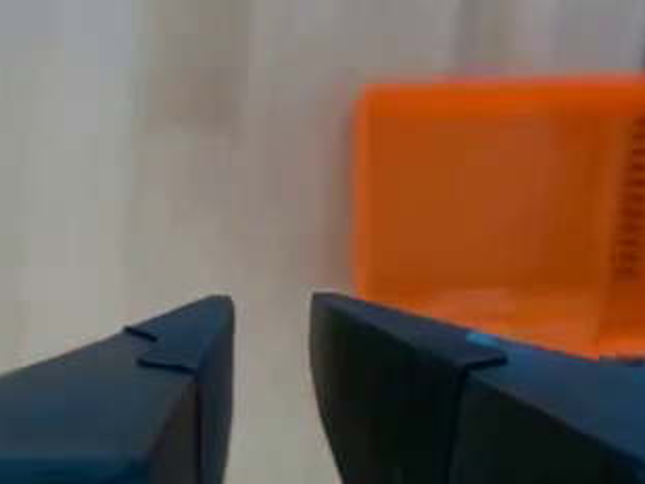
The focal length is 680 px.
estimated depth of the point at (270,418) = 34 centimeters
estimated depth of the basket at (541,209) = 35 centimeters
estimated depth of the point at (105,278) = 30 centimeters
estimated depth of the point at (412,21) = 32 centimeters
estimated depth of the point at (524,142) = 34 centimeters
